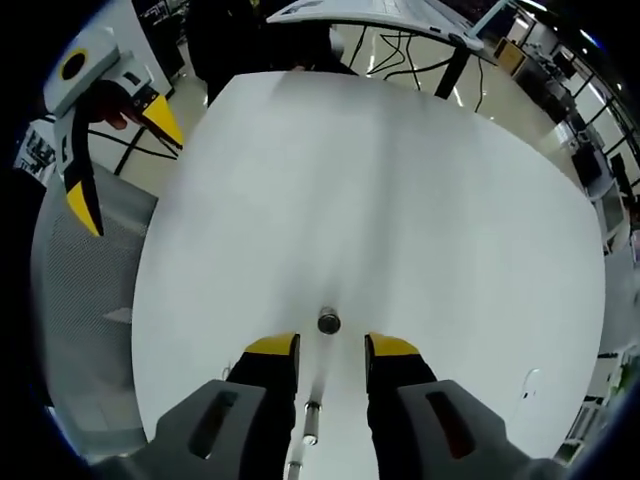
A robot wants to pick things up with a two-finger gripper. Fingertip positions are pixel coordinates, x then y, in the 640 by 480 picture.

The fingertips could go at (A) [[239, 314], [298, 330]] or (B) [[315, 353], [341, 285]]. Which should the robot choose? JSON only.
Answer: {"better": "B", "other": "misses"}

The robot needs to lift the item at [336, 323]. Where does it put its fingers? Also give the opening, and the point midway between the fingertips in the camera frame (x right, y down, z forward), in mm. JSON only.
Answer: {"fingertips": [[306, 319], [350, 319]], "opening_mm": 36, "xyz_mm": [0, 60, 160]}

